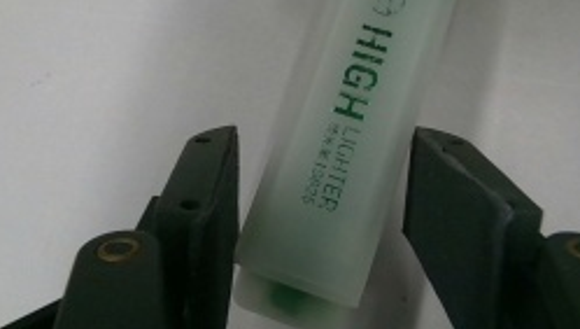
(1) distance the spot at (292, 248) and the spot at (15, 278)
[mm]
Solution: My estimate is 90 mm.
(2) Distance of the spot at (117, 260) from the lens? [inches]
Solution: Maybe 3 in.
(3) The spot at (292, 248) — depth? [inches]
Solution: It's 3 in away.
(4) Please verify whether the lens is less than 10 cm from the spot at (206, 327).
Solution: yes
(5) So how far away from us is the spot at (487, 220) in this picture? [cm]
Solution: I'd say 7 cm.
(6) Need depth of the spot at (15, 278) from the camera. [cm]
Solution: Around 14 cm.
